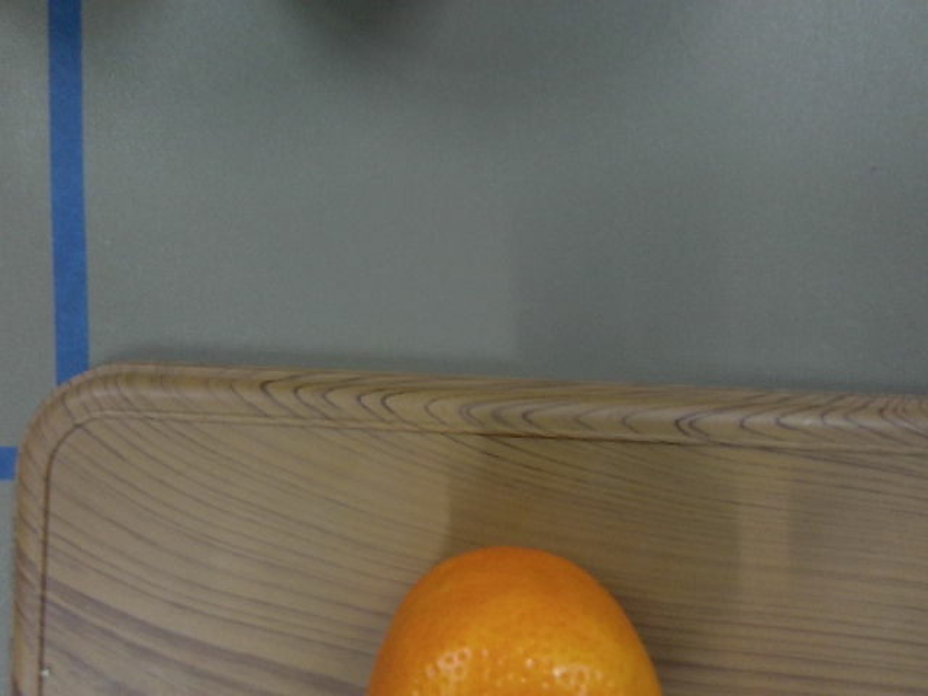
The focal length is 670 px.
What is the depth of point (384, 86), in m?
0.20
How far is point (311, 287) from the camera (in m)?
0.20
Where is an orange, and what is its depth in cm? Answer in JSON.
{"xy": [503, 619], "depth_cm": 14.5}
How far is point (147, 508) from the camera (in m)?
0.19
